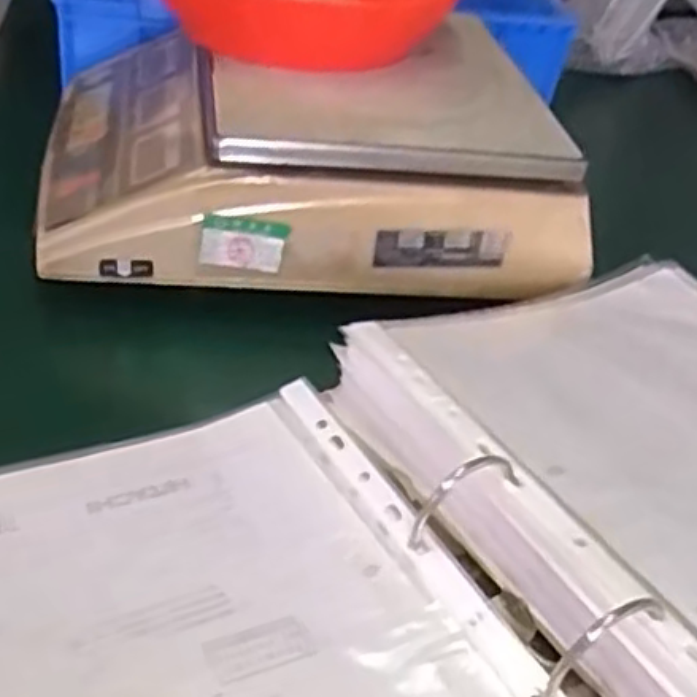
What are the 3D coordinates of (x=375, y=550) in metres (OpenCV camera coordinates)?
(0.011, 0.084, 0.389)

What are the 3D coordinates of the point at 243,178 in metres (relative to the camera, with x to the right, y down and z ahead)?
(-0.057, -0.091, 0.512)

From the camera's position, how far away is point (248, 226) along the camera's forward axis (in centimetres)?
52.3

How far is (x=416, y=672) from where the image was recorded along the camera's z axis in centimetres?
34.4

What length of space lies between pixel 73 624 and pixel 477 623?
0.15 m

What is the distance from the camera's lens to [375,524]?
0.40 m

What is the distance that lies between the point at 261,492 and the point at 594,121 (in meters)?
0.68

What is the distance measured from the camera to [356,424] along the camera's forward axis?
46.2 centimetres

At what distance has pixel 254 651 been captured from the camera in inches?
13.58

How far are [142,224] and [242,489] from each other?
17.9 cm

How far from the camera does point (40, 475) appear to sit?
394 millimetres

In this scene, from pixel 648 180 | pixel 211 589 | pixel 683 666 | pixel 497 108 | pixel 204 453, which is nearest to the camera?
pixel 683 666

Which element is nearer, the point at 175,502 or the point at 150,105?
the point at 175,502

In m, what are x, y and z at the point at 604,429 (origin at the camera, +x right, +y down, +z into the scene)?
(0.116, 0.037, 0.441)

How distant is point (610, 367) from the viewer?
0.49 metres

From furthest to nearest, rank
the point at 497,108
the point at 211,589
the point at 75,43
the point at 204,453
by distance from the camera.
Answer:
the point at 75,43, the point at 497,108, the point at 204,453, the point at 211,589

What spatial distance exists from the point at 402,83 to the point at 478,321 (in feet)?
0.53

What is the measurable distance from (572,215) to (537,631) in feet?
0.85

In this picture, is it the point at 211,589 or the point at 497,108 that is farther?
the point at 497,108

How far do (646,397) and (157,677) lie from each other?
0.27 m

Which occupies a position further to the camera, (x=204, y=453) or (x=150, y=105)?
(x=150, y=105)

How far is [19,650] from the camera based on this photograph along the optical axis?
32.6 centimetres

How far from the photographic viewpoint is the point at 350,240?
1.754 feet
